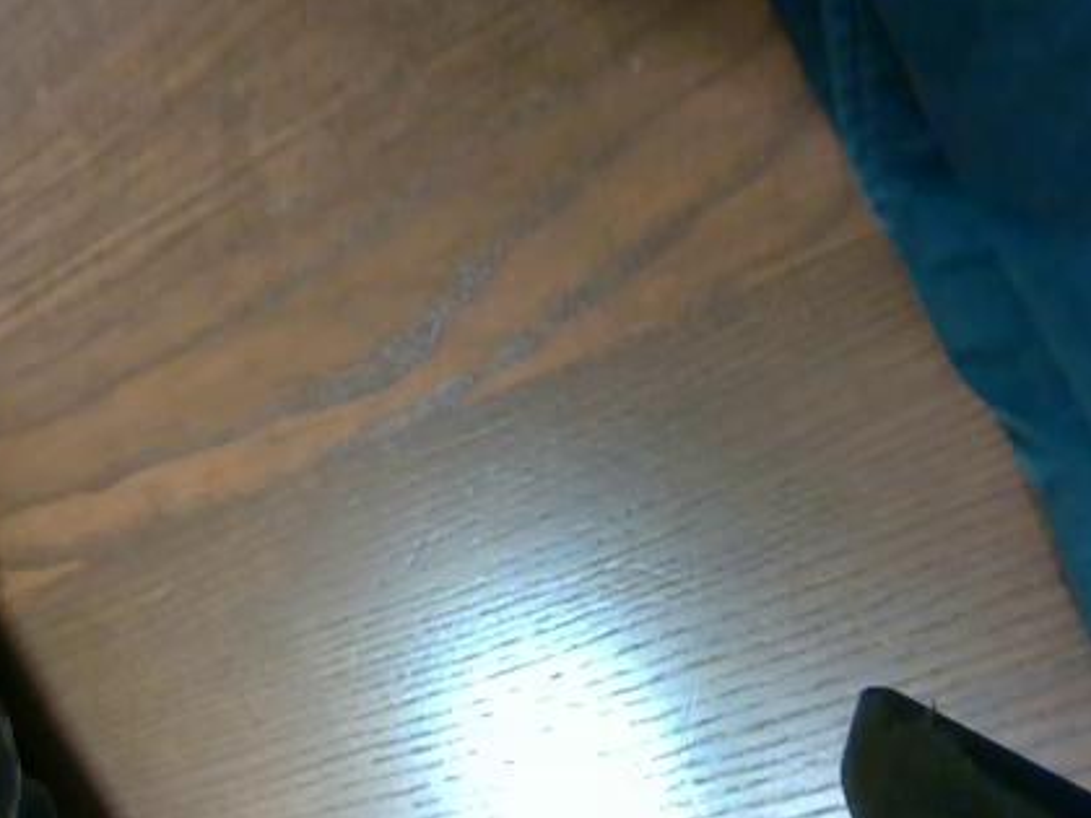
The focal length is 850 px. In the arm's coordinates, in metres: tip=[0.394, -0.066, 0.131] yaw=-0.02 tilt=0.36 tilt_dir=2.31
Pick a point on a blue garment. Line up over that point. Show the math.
Blue garment: pixel (1045, 115)
Going straight down, the gripper lands at: (557, 498)
Error right in the picture ≈ 0.099 m
Error up in the picture ≈ 0.090 m
Picture right, in the arm's axes = (cos(yaw), sin(yaw)) = (cos(-0.02), sin(-0.02)) = (1.000, -0.020)
Picture up, in the arm's axes = (-sin(yaw), cos(yaw)) = (0.020, 1.000)
Move = error right × picture right + error up × picture up = 0.099 × (1.000, -0.020) + 0.090 × (0.020, 1.000) = (0.101, 0.088) m
New position = tip + move = (0.394, -0.066) + (0.101, 0.088) = (0.495, 0.022) m
Distance to move = √(0.101² + 0.088²) = 0.134 m
Lined up before moving (within 0.02 m)? 0.134 ≥ 0.02, so no
